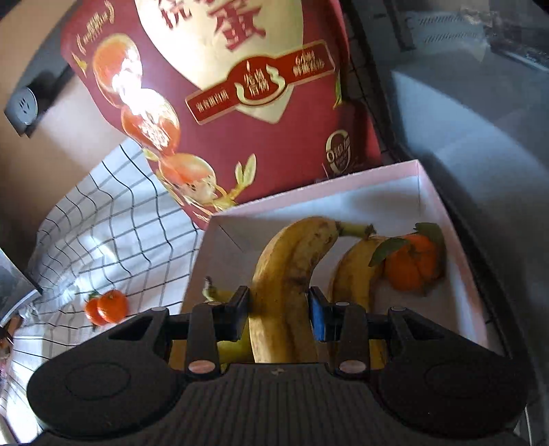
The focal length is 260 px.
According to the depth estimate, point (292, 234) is 14.1cm from the camera.
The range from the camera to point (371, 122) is 19.9cm.
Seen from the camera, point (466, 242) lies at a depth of 15.1cm.
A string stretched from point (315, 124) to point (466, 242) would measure 14.6cm.
